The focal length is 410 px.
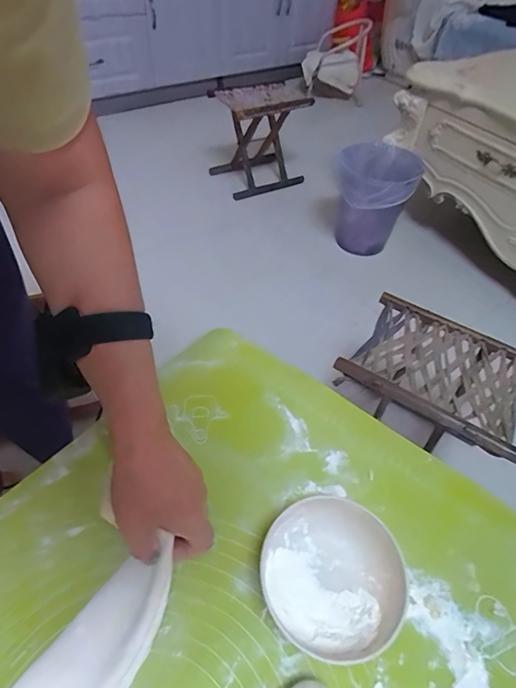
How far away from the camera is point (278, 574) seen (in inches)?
13.59

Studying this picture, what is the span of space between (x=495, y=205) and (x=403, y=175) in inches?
11.10

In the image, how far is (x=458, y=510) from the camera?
15.45 inches

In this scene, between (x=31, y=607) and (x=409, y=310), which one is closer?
(x=31, y=607)

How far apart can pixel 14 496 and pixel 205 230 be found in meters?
1.540

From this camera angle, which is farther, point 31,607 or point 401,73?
point 401,73

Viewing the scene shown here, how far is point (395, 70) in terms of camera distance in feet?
7.590

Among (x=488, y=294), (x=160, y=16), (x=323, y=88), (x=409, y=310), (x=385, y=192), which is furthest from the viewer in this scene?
(x=323, y=88)

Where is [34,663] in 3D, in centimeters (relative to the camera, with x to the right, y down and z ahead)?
(-16.9, 24.0, 30.9)

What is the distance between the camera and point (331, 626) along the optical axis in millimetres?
322

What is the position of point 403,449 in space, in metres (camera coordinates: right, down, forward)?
(0.154, 0.112, 0.434)

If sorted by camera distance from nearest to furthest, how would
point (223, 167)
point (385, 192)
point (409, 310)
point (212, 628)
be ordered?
point (212, 628) < point (409, 310) < point (385, 192) < point (223, 167)

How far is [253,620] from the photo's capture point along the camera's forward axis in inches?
13.11

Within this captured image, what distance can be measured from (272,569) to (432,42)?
2620 mm

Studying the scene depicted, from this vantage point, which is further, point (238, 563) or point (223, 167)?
point (223, 167)

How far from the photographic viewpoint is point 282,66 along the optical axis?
7.347ft

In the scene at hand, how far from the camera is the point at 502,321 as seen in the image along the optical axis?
129.9 centimetres

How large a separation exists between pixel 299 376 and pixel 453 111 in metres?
1.088

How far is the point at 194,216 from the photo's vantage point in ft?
5.917

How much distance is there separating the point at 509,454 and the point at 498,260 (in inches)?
32.99

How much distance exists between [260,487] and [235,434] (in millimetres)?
62

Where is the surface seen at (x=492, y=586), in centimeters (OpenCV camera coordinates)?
(20.1, 20.8, 35.1)

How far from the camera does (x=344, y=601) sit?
1.110 feet
